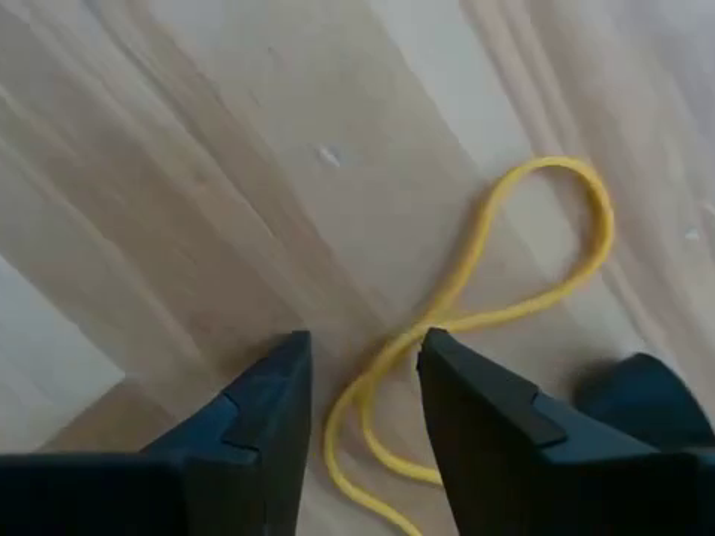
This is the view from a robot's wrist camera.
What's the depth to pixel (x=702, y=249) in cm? 12.8 centimeters
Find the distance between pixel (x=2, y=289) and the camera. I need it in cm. 9.1 centimeters
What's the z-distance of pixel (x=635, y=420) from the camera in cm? 11.9 centimeters
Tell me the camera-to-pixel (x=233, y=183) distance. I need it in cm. 9.7 centimeters
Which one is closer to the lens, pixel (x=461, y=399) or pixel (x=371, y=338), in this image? Pixel (x=461, y=399)
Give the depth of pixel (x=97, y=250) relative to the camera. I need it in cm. 9.4 centimeters
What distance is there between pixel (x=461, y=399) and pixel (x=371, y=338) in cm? 3.5 centimeters
